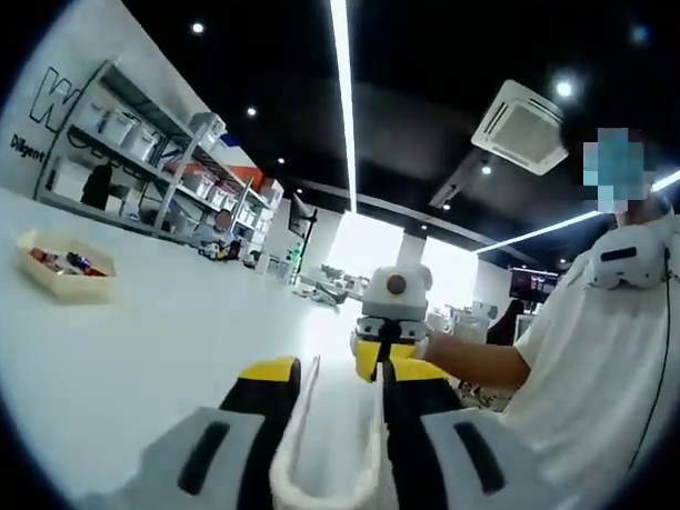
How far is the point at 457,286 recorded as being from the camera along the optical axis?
530.9cm

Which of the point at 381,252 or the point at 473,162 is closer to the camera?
the point at 473,162

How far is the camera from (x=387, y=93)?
2188 mm

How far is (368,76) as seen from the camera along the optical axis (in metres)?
1.99

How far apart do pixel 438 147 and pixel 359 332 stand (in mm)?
3329

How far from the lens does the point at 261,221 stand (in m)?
4.61

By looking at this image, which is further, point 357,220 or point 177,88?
point 357,220

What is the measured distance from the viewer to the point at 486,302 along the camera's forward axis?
16.907 ft

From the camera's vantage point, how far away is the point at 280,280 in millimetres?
1296

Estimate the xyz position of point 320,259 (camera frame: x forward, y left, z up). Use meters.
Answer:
(5.463, 0.453, -0.103)

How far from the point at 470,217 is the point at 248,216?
4.50 metres

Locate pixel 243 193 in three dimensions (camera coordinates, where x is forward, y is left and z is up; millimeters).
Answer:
(3399, 1514, 962)

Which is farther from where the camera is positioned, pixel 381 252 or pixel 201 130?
pixel 381 252

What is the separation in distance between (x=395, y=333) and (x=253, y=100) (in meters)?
3.60

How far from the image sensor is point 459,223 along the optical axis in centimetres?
500.6

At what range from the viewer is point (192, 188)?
241.0cm

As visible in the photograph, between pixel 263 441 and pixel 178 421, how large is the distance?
130 mm

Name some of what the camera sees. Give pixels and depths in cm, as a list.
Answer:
- white counter [170,332]: 23.1 cm
